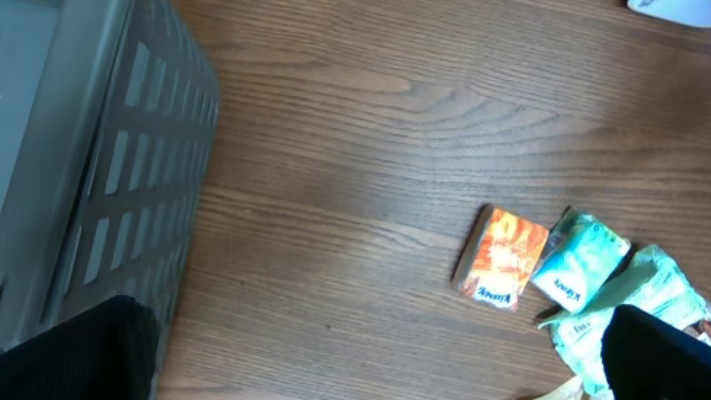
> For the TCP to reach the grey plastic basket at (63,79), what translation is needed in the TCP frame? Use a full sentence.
The gripper-frame move from the fingertips to the grey plastic basket is 7.6 cm left, 3.9 cm up and 4.1 cm forward.
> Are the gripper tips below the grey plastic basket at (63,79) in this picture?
Yes.
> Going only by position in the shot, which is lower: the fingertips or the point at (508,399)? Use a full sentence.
In the shot, the point at (508,399) appears lower than the fingertips.
